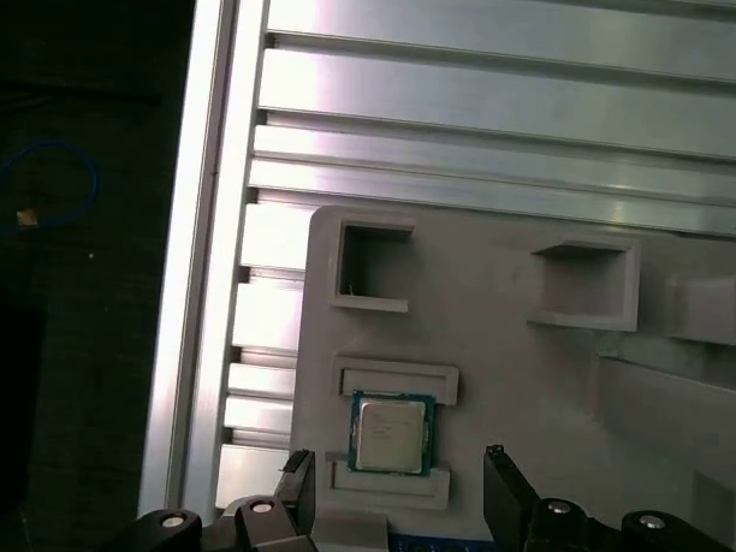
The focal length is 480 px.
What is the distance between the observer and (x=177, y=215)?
23.7 centimetres

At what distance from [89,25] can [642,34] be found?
1259 mm

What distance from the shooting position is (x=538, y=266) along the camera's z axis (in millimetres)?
231

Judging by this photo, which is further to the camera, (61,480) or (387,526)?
(61,480)

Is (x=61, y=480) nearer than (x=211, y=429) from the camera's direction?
No

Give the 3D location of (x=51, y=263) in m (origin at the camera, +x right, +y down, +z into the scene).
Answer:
(-0.727, -0.028, 1.089)

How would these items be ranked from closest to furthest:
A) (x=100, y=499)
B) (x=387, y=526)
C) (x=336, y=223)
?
(x=336, y=223)
(x=387, y=526)
(x=100, y=499)

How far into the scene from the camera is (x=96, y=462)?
1.069 meters

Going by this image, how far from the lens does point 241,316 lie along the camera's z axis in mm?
237

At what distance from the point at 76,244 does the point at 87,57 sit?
17.26 inches

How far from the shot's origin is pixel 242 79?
24.0 cm

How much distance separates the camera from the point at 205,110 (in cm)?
23.9

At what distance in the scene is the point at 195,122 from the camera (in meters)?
0.239

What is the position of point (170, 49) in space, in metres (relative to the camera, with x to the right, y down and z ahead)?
(-0.460, -0.526, 1.104)

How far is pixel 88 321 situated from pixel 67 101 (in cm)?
51.4

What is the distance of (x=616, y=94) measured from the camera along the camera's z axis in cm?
24.1

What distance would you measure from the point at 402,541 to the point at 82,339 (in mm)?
1089

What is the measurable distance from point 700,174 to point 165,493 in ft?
1.031

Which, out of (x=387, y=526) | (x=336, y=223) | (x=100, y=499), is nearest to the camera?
(x=336, y=223)

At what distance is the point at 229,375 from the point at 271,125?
0.419 feet

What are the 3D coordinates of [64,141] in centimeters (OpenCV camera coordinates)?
(-70.4, -31.3, 110.2)

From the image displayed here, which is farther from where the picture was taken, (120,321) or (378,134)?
(120,321)

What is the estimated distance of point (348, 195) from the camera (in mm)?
237
